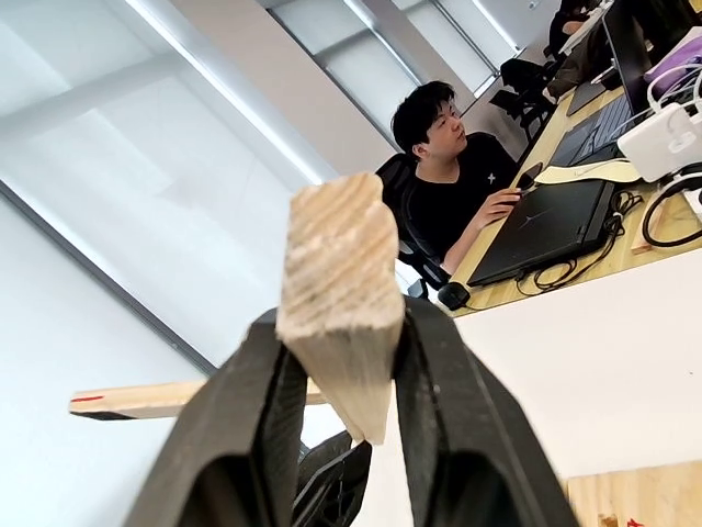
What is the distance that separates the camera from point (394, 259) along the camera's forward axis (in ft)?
0.246

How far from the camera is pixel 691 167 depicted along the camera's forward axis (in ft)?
1.326

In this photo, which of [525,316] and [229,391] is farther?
[525,316]

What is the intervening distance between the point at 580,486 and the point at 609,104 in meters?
1.078

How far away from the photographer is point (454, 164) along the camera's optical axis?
3.896ft

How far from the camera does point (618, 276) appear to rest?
0.428 meters

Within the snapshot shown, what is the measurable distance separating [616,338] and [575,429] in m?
0.116

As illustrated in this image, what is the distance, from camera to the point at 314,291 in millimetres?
71

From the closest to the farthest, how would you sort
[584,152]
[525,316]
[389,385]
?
[389,385]
[525,316]
[584,152]

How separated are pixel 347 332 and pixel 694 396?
1.155 ft

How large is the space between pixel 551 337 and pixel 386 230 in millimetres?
451

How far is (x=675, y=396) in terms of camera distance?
277 millimetres

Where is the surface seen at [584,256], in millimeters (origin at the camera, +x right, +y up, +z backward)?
(372, 45, -531)

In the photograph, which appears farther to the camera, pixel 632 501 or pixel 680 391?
pixel 680 391

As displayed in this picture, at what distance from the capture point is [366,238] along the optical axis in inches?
2.92

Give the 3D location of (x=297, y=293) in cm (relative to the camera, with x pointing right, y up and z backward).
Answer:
(-1.1, -0.2, -7.1)

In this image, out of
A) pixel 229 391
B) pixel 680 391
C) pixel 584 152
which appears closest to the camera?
pixel 229 391

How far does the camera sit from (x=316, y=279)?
72mm

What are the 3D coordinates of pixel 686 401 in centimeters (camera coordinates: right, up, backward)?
(27.6, -9.6, -26.9)

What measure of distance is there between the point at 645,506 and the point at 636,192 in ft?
1.711

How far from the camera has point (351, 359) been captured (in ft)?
0.248

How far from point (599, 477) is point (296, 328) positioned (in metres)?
0.310

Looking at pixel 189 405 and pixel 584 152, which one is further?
pixel 584 152
